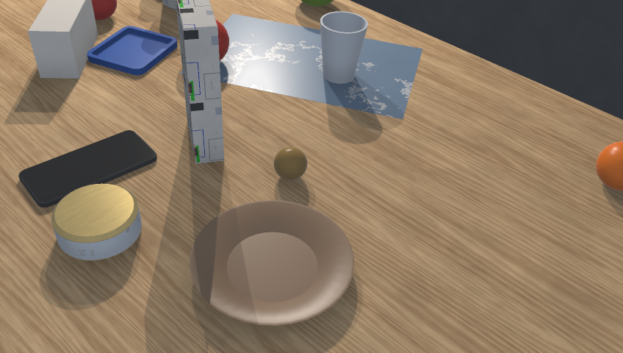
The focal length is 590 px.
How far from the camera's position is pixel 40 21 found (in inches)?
32.00

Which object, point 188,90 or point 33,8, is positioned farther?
point 33,8

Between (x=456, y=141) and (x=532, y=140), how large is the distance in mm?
106

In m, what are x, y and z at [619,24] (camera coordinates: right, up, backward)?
(0.558, 0.275, -1.069)

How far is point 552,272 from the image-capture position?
618 millimetres

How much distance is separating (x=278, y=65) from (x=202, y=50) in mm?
294

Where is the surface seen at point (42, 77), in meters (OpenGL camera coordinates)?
(-0.382, 0.140, -0.838)

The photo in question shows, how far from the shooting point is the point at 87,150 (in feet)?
2.335

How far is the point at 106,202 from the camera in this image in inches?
23.95

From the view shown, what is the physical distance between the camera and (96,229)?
57.9 cm

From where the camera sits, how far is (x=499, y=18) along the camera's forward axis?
1226 millimetres

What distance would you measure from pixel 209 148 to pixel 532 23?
0.787 m

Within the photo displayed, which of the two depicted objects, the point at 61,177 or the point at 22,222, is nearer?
the point at 22,222

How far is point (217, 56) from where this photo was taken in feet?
2.065

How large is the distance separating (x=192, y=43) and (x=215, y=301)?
10.41 inches

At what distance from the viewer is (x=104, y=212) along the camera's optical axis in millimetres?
598

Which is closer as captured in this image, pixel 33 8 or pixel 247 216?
pixel 247 216
